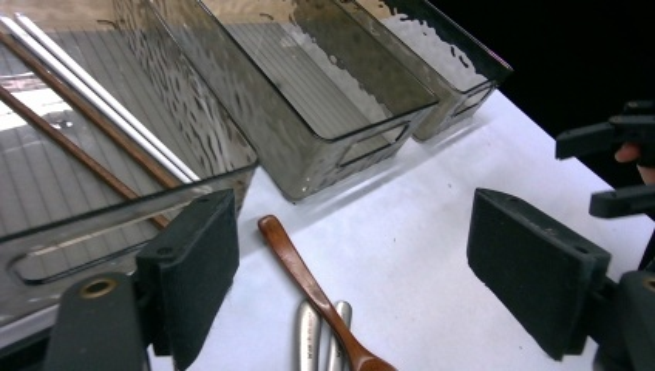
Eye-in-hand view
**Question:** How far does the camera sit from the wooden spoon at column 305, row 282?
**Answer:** Estimated at 23.0 cm.

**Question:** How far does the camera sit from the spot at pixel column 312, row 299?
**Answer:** Estimated at 22.5 cm.

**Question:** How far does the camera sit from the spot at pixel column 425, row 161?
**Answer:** Estimated at 37.4 cm.

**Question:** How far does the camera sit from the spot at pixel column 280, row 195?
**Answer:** Estimated at 27.7 cm.

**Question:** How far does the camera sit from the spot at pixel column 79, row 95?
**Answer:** Estimated at 26.1 cm.

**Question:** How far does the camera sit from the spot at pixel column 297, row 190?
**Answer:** Estimated at 26.5 cm.

